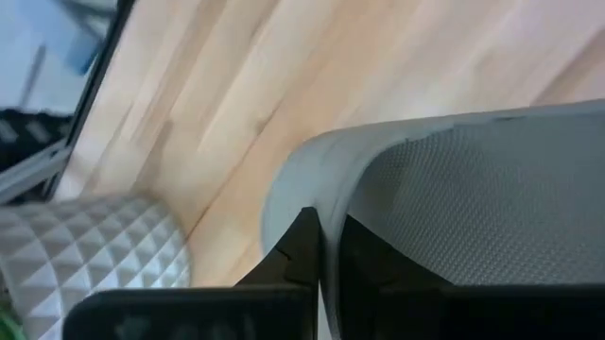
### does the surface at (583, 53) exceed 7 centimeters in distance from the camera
Yes.

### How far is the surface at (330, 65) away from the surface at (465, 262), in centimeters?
14.9 centimeters.

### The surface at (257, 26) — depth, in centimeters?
24.0 centimeters.

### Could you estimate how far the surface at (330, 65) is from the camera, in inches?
8.6 inches.

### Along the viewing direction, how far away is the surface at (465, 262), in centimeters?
14.3 centimeters.

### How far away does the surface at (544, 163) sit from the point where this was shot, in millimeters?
156 millimeters.

